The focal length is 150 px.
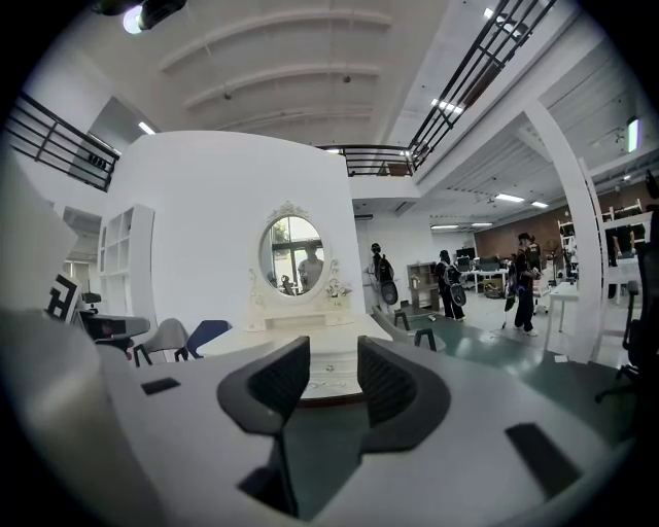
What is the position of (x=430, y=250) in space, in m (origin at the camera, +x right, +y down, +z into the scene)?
(2.831, -0.332, 4.090)

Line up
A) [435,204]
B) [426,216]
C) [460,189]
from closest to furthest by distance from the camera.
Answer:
[460,189] → [435,204] → [426,216]

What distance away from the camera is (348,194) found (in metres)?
1.139

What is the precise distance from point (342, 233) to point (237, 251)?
77.2 cm

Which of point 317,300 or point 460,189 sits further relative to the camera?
point 460,189

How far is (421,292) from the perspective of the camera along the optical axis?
3.922 m

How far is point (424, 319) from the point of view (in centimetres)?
276.9

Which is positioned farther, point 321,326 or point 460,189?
point 460,189

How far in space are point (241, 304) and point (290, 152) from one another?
1265mm

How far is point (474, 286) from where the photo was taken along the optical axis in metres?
4.528

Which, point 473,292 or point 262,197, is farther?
point 473,292

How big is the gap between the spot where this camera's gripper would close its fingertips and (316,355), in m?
0.623

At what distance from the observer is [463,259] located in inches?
182.88

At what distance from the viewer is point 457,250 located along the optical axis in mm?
4635

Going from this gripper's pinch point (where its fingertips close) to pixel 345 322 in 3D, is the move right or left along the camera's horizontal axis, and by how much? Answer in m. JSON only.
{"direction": "right", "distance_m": 0.082}

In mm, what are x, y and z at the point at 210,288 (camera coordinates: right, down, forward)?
(-924, 201, 993)

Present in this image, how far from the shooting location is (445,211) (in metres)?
4.090

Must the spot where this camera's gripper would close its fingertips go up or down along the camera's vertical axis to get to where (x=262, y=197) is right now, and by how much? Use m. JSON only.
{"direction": "up", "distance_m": 0.540}

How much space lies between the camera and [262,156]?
110.4 cm

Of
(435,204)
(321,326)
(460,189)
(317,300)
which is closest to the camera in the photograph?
(321,326)

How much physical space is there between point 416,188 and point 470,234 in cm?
399.0

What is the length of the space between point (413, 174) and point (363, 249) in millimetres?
2085

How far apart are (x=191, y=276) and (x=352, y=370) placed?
131.1cm

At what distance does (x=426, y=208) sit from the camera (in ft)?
12.788

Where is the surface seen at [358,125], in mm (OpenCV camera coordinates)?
(783, -4182, 3826)

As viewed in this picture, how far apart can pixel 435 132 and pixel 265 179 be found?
10.855ft

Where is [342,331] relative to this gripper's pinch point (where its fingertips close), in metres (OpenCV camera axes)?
(0.057, 0.328, 0.701)
